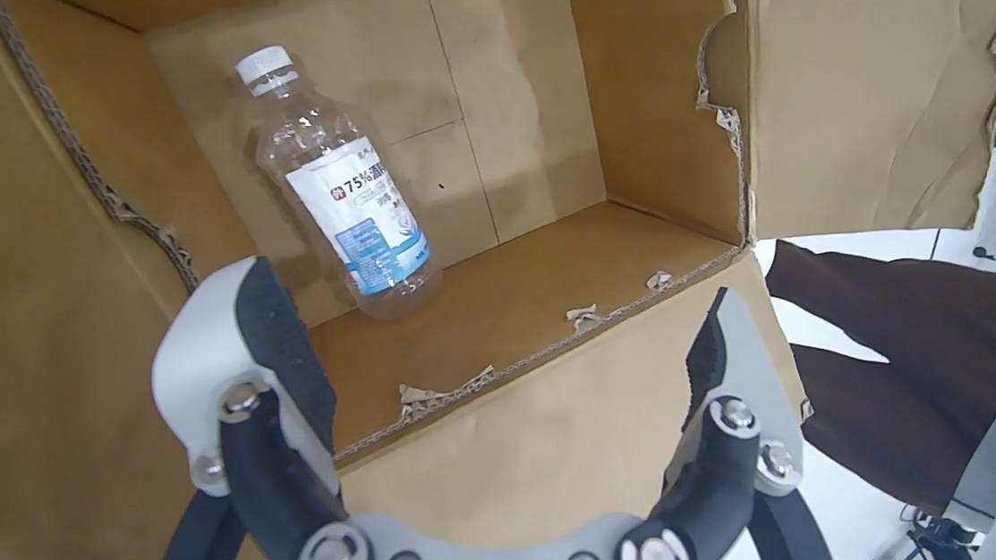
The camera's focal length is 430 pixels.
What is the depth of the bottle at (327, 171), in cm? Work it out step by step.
Real size ~ 18.4 cm
Endpoints: (247, 55), (419, 306)
Size in pixels = sqrt((419 - 247)**2 + (306 - 55)**2) = 304 px
Distance from the camera = focal length * real size / size in pixels = 430 * 18.4 / 304 = 26.0 cm
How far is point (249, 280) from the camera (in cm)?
10.2
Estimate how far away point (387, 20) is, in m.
0.29
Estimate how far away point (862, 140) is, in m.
0.22
